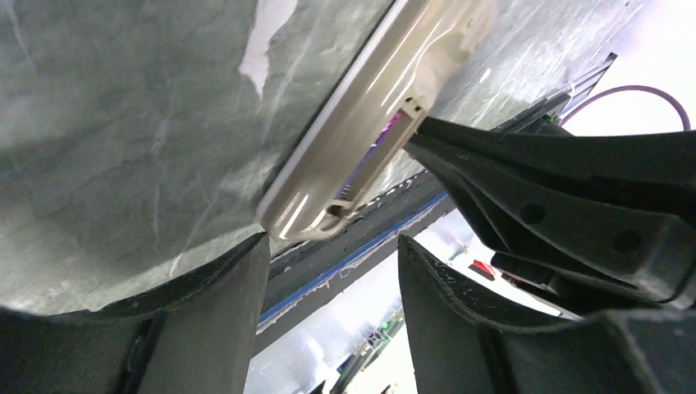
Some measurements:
Measured from the camera, the remote control seen at column 345, row 156 is 13.3 centimetres away.
Measured from the camera, the farther of the surface at column 552, row 140 and the surface at column 445, row 226 is the surface at column 445, row 226.
Measured from the camera, the surface at column 214, row 250 is 15.1 centimetres away.
Of the surface at column 637, row 77 and the surface at column 584, row 214, the one with the larger depth is the surface at column 637, row 77.
The surface at column 266, row 148 sits 13.1 centimetres from the camera.
Measured in 3D, the distance from the surface at column 584, row 214 to the remote control seen at column 345, row 156 is 8.4 centimetres.
The camera sees the surface at column 435, row 45 at a depth of 12.9 centimetres.
